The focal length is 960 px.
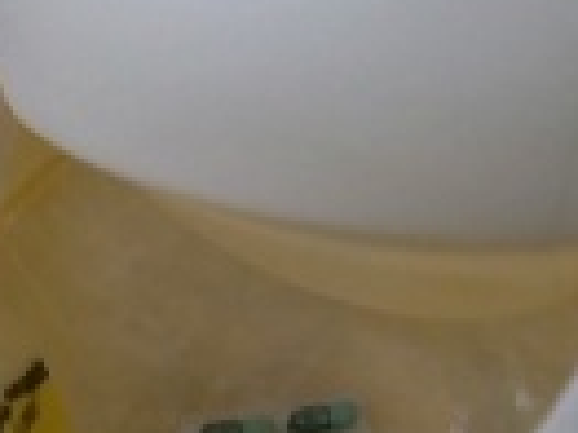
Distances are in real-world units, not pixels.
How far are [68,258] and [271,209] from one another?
0.08m

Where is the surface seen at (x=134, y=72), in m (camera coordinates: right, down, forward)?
(-0.019, -0.017, 0.119)

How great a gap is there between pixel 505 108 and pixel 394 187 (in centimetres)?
1.5

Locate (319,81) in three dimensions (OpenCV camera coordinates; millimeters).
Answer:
(3, -15, 112)

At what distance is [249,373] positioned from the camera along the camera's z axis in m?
0.20

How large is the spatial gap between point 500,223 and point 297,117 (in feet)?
0.09

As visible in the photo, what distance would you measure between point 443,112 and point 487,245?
0.058ft

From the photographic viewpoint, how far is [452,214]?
11.4 centimetres

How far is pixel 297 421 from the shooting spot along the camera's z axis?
0.20m

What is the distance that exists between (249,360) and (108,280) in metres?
0.04

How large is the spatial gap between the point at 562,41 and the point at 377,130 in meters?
0.02

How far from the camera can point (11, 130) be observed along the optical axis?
16.7 centimetres

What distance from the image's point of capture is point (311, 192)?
4.56 inches

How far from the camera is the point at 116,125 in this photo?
0.12m

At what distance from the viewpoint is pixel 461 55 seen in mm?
110

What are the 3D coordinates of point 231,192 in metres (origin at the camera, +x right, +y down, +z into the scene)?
(-0.007, -0.003, 0.119)

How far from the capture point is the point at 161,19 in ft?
0.38

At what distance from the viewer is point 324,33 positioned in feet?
0.36
